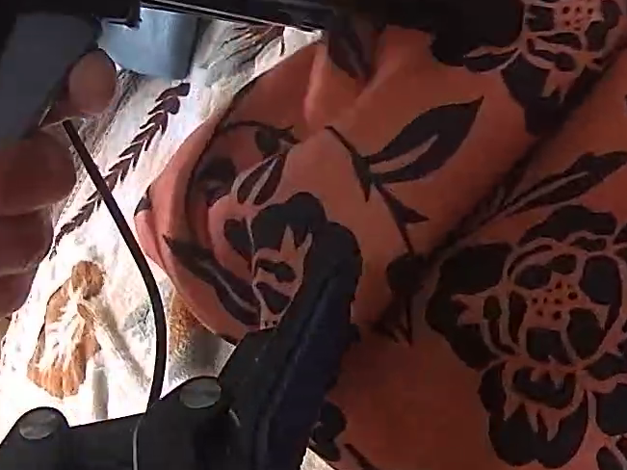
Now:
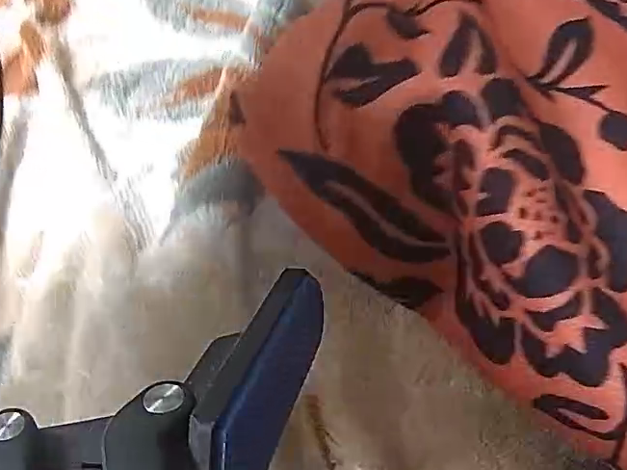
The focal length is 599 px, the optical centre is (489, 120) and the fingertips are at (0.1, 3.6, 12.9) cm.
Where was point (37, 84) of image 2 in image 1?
[98, 343]
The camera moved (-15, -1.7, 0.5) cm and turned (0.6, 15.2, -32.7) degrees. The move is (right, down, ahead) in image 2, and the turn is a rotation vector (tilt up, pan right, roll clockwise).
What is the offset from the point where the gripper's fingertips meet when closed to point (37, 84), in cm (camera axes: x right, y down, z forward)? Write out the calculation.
Same point in image 1: (98, 343)
Lens distortion: too large to triangulate
Depth ≈ 22.3 cm
Right of the camera ≈ -21.4 cm
Down from the camera ≈ -1.7 cm
Offset = (right, down, depth) - fingertips = (-21.4, -1.7, 22.3) - (0.1, 3.6, 12.9) = (-21.5, -5.3, 9.4) cm
Between the fingers? no
